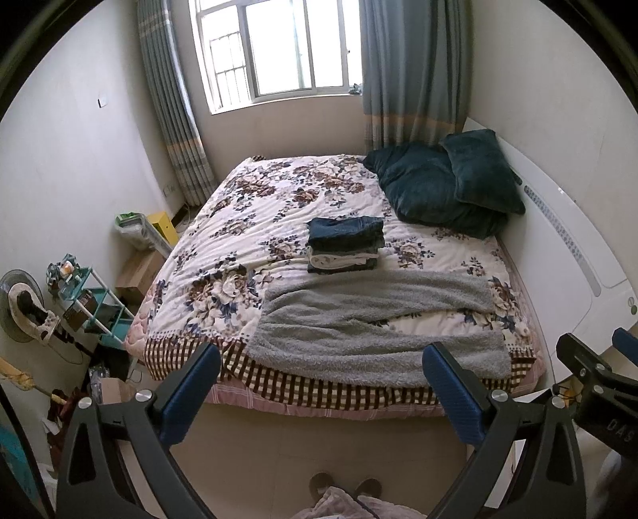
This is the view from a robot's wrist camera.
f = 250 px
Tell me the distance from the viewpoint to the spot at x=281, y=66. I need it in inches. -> 60.3 in
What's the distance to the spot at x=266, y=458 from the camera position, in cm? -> 86.1 cm
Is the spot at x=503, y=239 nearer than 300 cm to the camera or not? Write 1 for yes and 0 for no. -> 1
